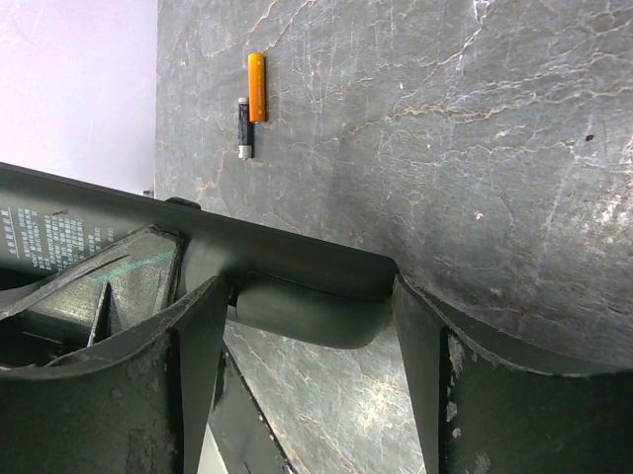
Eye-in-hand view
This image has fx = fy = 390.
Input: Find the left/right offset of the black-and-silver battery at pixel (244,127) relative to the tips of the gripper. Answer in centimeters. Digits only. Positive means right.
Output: -4.5
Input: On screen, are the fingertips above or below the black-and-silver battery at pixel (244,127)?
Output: below
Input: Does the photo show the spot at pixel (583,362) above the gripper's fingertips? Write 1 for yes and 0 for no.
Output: 0
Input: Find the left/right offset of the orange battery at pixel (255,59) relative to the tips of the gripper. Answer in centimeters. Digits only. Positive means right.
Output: -3.3
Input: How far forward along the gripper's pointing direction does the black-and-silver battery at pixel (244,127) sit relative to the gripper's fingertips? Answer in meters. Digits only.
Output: 0.151
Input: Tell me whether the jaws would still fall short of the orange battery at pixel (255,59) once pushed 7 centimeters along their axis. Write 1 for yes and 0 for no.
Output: 1
